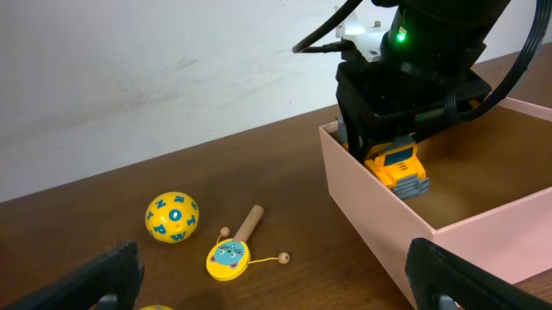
What's the z-distance of the wooden handle from the camera (centimetres)? about 35.0 cm
How much does the wrist need to advance for the fingertips to be even with the one-eyed yellow ball near (173, 210) (centimetres)? about 19.8 cm
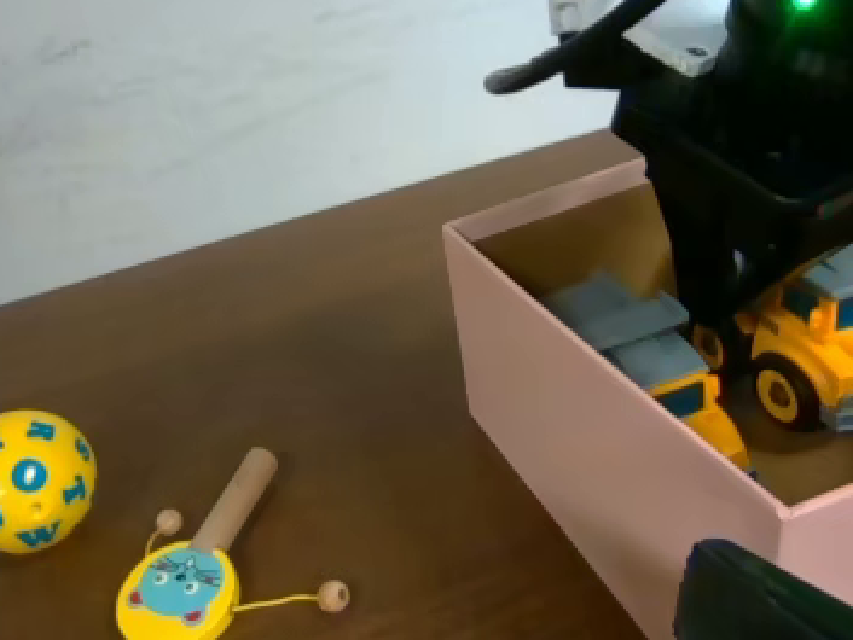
What's the z-distance of the one-eyed yellow ball near (25, 462) from the camera (centimetres)? about 33.1 cm
How much does the wrist need to advance for the fingertips to be even with the wooden handle (centimetres)? about 21.6 cm
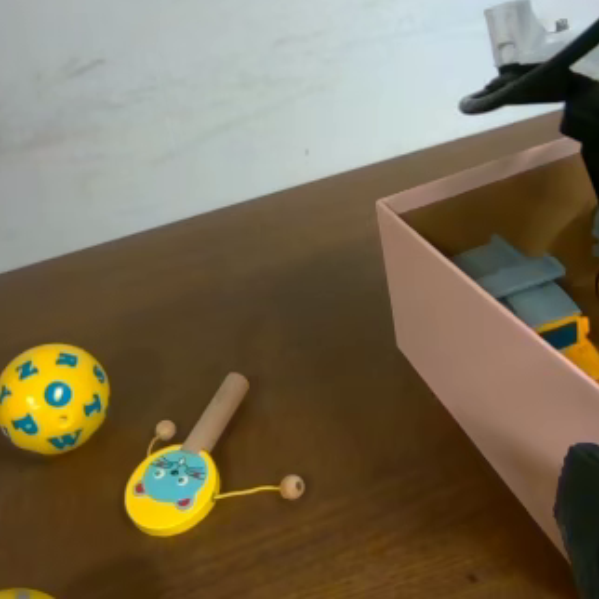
What's the z-distance of the one-eyed yellow ball near (54, 384) from the camera (centimetres)? about 33.1 cm
How much does the wrist need to advance for the fingertips to be even with the wooden handle (centimetres)? about 20.3 cm
